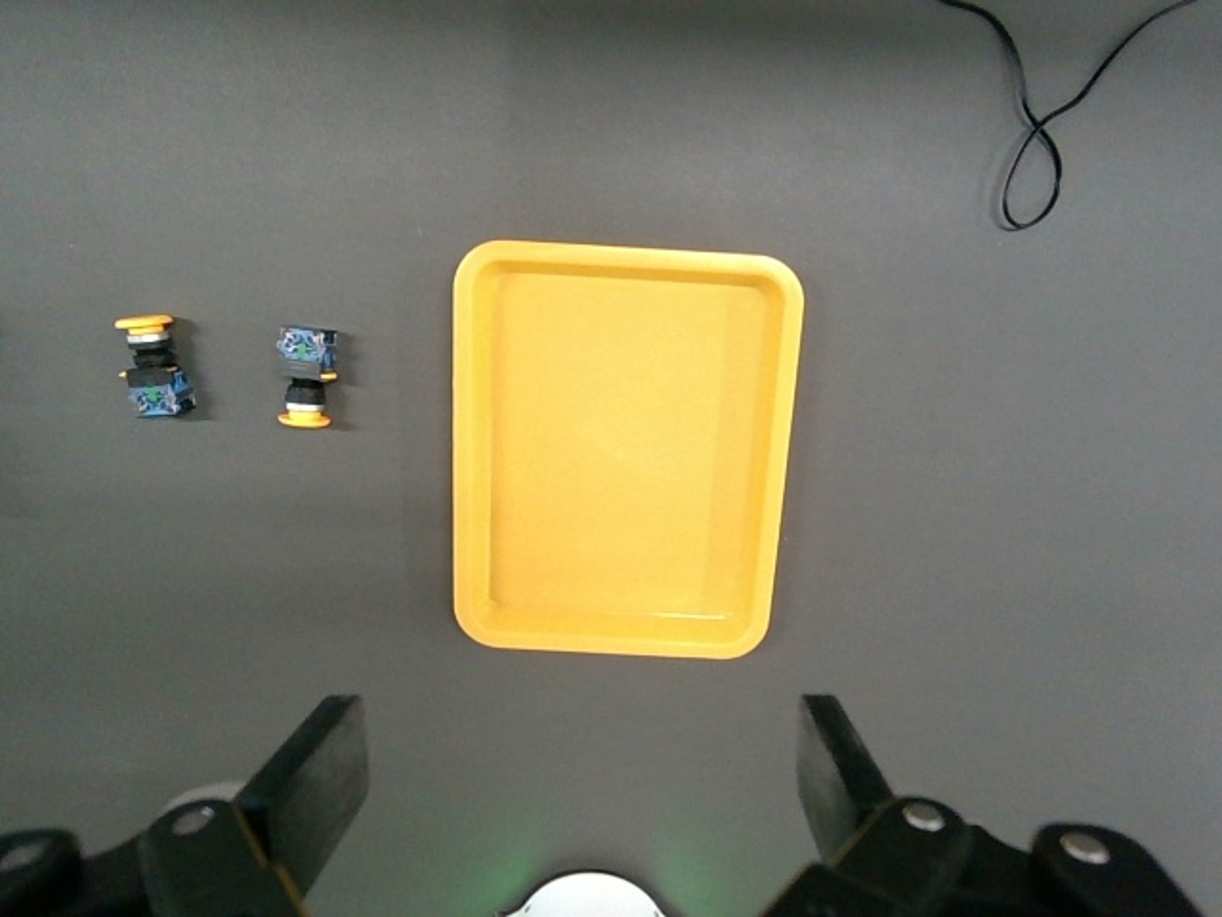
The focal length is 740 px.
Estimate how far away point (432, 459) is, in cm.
62.4
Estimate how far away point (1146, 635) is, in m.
0.655
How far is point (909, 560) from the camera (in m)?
0.640
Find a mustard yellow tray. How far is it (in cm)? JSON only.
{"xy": [625, 377], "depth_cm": 60.2}
